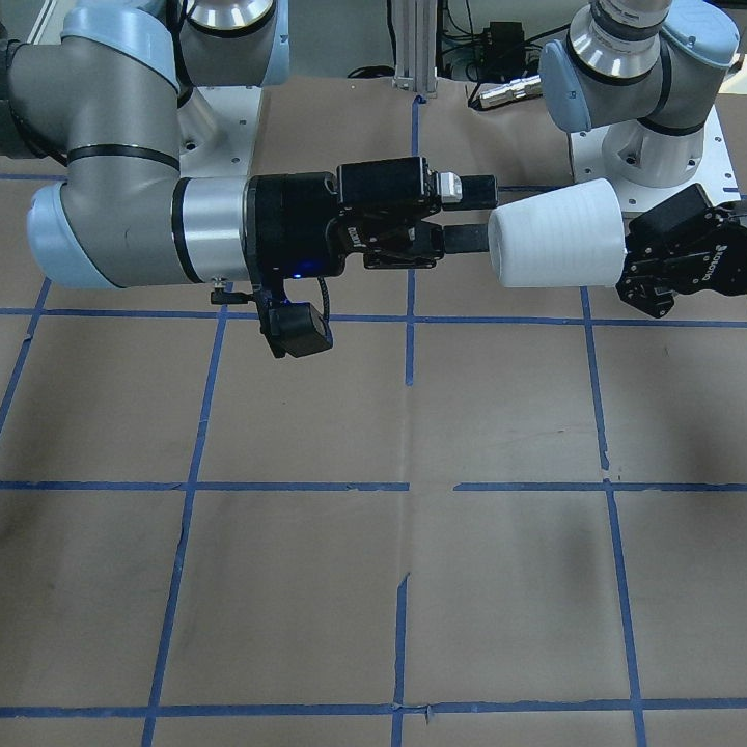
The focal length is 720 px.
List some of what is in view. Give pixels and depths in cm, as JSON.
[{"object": "aluminium frame post", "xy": [414, 21], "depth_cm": 109.0}]
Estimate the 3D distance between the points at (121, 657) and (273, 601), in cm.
15.8
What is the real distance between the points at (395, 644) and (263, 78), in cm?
73.4
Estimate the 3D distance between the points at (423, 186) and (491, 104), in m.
0.77
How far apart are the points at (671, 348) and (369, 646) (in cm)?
53.8
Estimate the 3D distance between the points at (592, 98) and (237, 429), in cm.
60.4
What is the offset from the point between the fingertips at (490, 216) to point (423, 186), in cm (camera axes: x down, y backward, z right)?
-0.3, 7.1, -4.5
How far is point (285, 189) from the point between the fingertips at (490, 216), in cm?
14.7
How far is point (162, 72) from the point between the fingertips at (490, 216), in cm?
25.7
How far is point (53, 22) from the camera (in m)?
0.50
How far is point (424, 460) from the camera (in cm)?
87.2
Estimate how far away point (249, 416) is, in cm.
89.4
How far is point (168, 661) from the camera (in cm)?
74.6
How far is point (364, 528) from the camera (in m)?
0.83
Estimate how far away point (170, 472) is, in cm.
84.6
